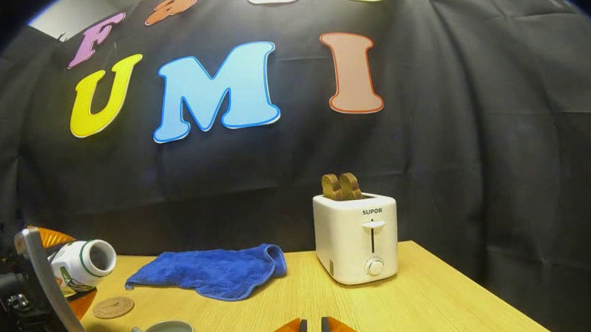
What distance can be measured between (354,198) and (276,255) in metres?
0.218

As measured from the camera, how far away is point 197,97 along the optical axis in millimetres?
647

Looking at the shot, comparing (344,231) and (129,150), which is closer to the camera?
(344,231)

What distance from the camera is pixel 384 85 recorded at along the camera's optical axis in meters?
0.675

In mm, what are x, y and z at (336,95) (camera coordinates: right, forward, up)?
(110, 664, 229)

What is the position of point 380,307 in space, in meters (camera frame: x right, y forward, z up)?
(0.125, 0.286, -0.228)

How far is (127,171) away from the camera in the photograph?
2.071ft

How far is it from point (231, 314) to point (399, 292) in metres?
0.277

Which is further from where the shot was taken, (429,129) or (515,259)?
(429,129)

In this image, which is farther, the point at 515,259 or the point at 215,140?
the point at 215,140

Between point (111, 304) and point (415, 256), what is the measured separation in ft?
2.179

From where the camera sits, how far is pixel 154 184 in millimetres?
632

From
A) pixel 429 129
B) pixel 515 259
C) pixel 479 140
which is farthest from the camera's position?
pixel 429 129

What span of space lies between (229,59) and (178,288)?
692mm

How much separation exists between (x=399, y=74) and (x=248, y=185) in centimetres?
59.0

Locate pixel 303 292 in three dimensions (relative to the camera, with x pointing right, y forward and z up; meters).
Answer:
(0.012, 0.377, -0.248)

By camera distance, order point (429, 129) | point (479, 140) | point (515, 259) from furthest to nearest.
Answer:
point (429, 129), point (479, 140), point (515, 259)

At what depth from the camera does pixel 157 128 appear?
640 mm

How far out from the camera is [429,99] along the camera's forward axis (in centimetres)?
63.5

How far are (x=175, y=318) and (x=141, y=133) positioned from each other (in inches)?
23.21

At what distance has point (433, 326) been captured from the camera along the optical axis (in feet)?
0.676

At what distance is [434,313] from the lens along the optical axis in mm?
238

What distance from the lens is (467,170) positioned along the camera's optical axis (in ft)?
1.753
